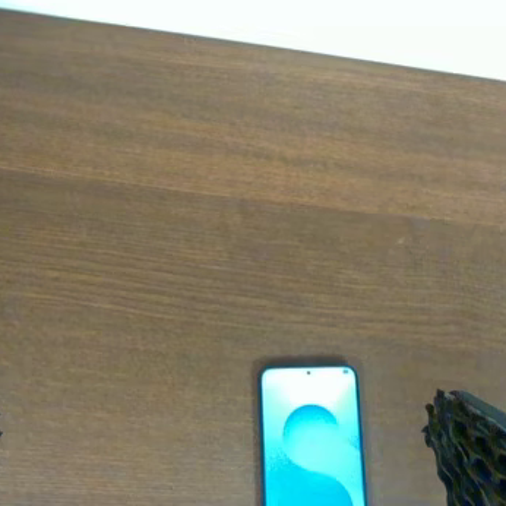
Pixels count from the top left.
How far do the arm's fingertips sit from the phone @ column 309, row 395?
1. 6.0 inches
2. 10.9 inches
2.
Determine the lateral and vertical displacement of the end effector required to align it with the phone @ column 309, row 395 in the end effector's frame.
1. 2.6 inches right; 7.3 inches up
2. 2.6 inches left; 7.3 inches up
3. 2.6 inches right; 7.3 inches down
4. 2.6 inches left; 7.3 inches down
3.
